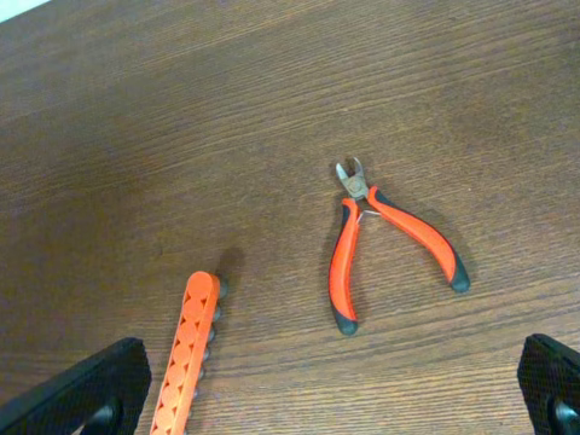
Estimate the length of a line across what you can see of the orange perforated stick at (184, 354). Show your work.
True size ≈ 2.0 cm
Edge pixels: (171, 351), (202, 359)
Size in pixels = √((202 - 171)² + (359 - 351)²) = 32 px
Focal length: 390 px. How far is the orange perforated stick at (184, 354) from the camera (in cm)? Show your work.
Depth = focal length × true size / size in pixels = 390 × 2.0 / 32 = 24.4 cm
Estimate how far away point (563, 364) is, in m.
0.08
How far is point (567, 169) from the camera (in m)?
0.22
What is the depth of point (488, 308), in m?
0.22
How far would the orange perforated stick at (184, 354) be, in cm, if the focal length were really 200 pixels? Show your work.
Depth = focal length × true size / size in pixels = 200 × 2.0 / 32 = 12.5 cm
